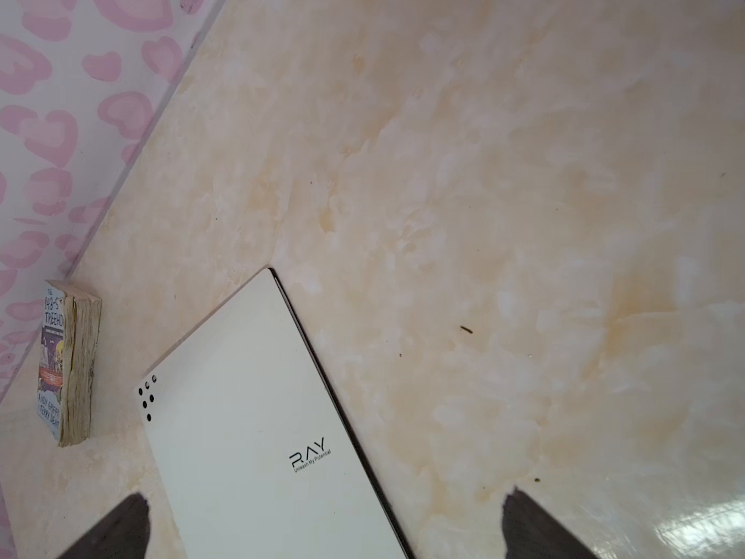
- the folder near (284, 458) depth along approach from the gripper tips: 17.3 centimeters.
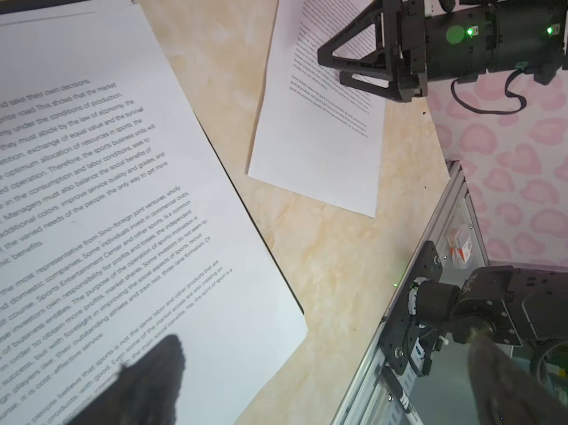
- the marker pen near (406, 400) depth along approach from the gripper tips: 17.7 centimeters.
